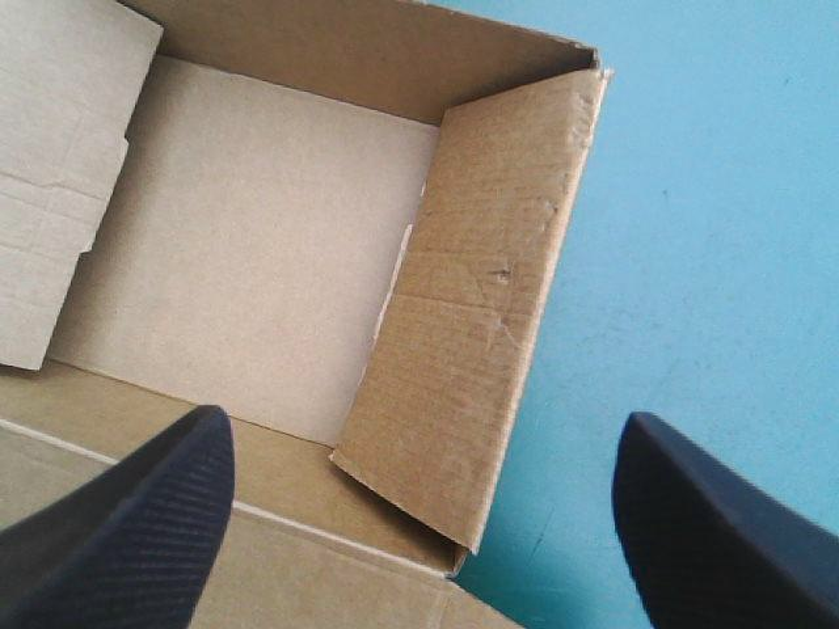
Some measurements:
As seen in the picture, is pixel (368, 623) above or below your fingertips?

below

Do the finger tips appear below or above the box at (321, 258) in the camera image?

below

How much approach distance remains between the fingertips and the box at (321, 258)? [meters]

around 0.224 m

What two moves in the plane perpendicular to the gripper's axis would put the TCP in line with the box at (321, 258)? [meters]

left: 0.053 m, then down: 0.036 m

